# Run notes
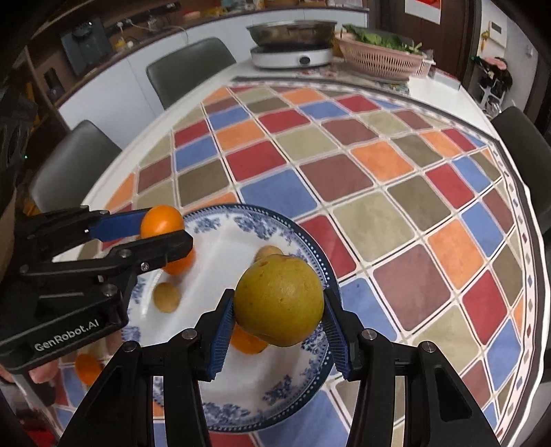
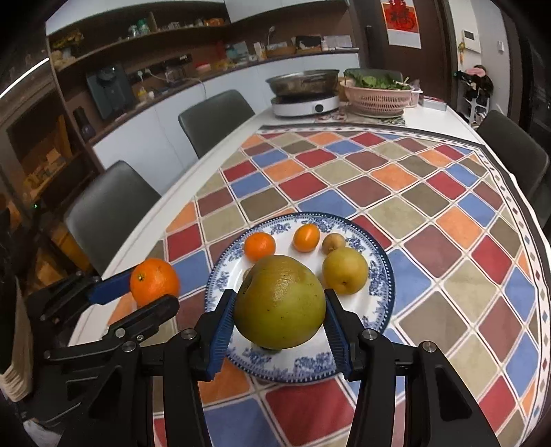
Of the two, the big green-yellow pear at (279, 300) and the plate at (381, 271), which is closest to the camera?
The closer one is the big green-yellow pear.
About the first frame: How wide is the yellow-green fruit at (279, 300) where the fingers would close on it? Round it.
0.05 m or so.
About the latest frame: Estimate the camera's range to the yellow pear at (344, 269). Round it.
It's about 0.19 m away.
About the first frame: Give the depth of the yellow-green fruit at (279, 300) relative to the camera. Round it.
That's 0.09 m.
